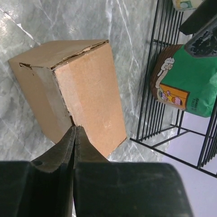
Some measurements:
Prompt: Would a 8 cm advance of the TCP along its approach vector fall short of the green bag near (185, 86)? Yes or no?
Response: yes

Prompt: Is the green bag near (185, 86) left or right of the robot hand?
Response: right

